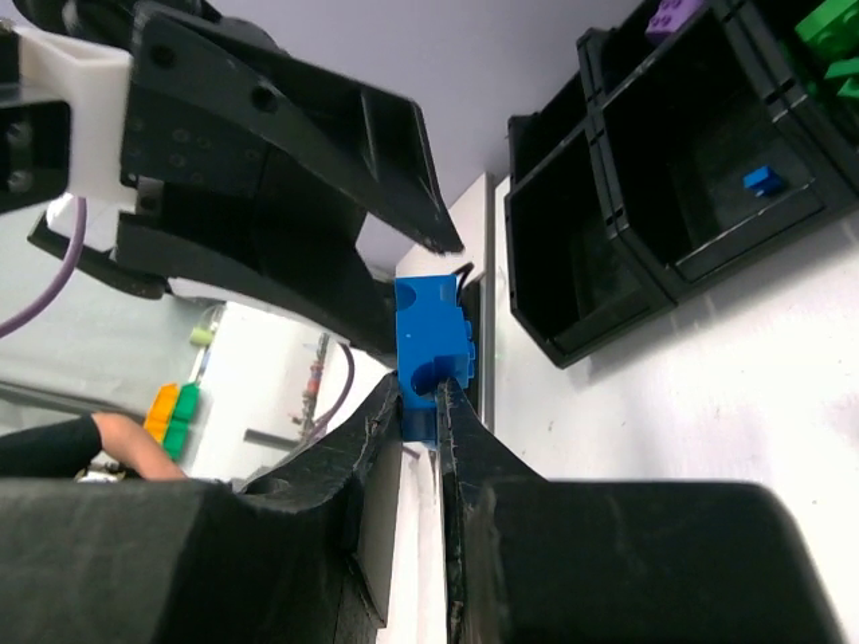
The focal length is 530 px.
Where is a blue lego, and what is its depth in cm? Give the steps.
Location: (436, 352)
Edge pixels: (397, 362), (474, 358)
Apparent span = √((474 - 397)² + (362 - 358)²) = 77 px
Real span ≈ 2.0 cm
Distance from the camera = focal length × real span / apparent span = 530 × 2.0 / 77 = 13.8 cm
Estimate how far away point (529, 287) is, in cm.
47.0
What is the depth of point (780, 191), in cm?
35.4
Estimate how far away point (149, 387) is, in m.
2.440
